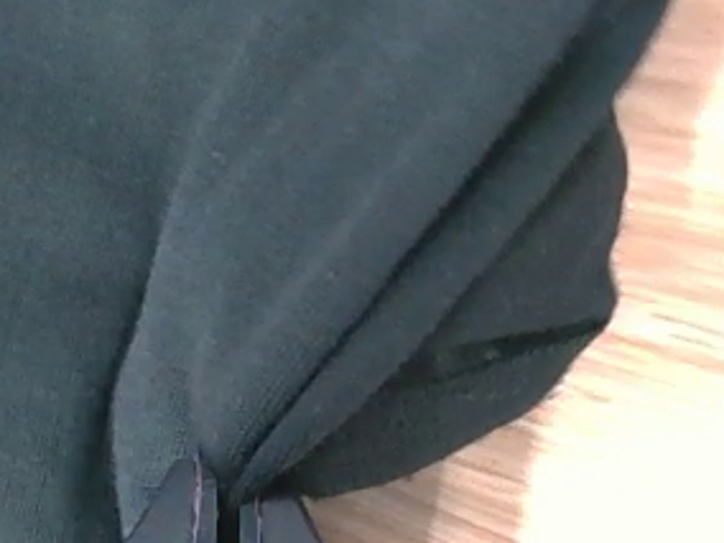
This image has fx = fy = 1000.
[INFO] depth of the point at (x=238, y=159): 15.0 centimeters
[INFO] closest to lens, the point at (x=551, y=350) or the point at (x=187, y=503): the point at (x=187, y=503)
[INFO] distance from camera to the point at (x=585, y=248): 15.2 centimeters
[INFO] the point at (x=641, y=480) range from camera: 18.7 centimeters
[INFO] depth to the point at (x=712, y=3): 17.3 centimeters
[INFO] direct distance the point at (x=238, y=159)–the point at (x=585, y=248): 5.3 centimeters
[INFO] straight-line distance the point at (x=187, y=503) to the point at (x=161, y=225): 6.1 centimeters
